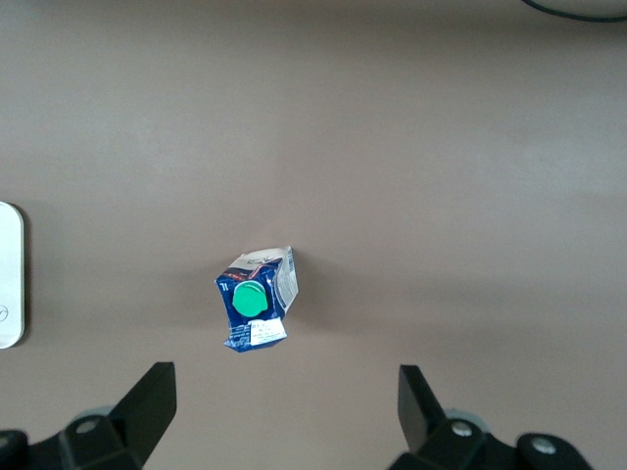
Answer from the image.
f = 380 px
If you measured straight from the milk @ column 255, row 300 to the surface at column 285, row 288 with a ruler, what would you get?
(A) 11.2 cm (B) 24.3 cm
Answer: A
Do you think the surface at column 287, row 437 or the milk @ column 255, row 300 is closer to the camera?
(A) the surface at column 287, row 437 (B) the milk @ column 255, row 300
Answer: B
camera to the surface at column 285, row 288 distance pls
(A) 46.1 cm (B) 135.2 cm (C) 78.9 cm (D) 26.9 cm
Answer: A
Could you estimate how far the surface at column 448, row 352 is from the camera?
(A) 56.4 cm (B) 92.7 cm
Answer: A
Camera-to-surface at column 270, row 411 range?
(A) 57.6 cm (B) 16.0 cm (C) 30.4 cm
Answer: A
